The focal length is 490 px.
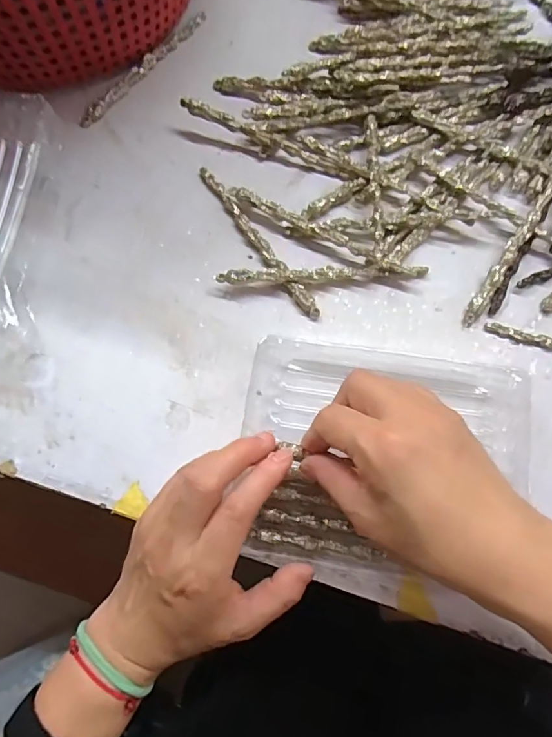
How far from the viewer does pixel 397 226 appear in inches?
14.48

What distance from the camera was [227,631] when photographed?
0.28m

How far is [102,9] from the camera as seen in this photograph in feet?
1.15

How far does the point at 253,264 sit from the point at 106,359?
0.423ft

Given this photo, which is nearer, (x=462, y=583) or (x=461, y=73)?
(x=462, y=583)

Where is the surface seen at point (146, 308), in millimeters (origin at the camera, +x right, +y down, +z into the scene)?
(-96, -45, 362)

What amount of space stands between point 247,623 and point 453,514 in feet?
0.45

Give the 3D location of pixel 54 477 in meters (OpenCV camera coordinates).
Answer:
(-0.148, 0.072, 0.330)

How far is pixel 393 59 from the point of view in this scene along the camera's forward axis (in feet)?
1.28

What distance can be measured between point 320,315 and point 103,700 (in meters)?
0.28

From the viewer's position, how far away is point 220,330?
1.177 ft

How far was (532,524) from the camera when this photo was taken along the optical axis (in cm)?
23.3

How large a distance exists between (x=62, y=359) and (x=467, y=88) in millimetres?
398

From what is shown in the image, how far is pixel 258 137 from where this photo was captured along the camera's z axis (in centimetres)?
39.2

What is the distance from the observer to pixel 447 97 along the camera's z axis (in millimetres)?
408

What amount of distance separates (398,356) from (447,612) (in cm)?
16.4

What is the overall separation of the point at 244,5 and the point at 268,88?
0.12m

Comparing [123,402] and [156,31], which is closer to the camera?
[123,402]

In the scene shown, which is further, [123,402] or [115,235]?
[115,235]

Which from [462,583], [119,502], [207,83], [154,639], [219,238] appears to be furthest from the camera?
[207,83]

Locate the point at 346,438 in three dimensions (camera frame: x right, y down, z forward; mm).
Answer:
(36, 36, 252)

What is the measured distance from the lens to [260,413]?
340 millimetres

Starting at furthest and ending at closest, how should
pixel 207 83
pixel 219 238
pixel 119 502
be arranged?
pixel 207 83 > pixel 219 238 > pixel 119 502
